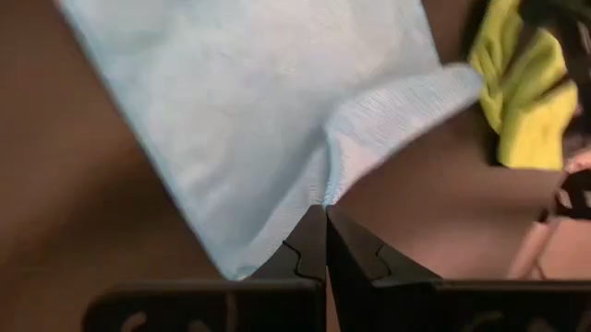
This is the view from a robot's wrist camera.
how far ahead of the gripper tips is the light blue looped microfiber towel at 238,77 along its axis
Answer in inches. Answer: That'd be 5 in.
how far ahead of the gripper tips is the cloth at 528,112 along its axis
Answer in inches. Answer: That'd be 10 in.
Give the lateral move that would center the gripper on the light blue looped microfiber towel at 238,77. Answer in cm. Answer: Roughly 5 cm left.
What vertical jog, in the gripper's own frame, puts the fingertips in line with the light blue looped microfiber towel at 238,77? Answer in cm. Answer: Move 4 cm up.
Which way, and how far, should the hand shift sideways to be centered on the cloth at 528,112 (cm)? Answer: Maybe 27 cm right.
